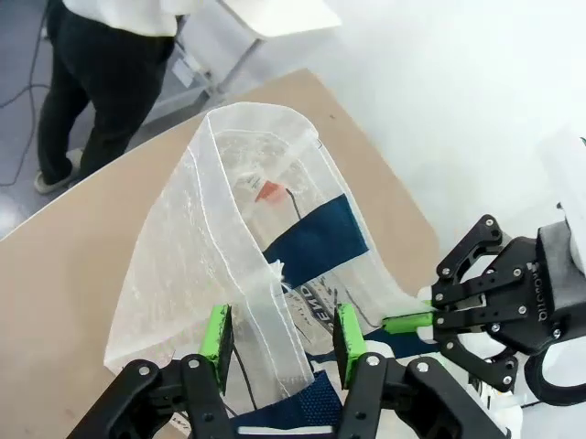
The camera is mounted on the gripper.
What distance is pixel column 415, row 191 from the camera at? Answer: 1.329 m or so.
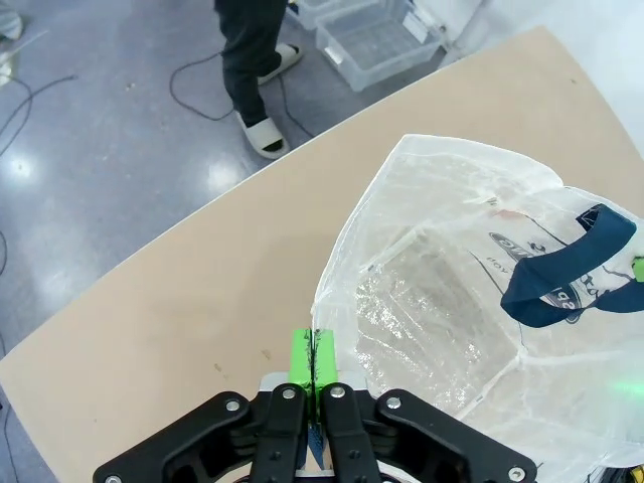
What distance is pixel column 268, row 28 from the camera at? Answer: 0.937 m or so.
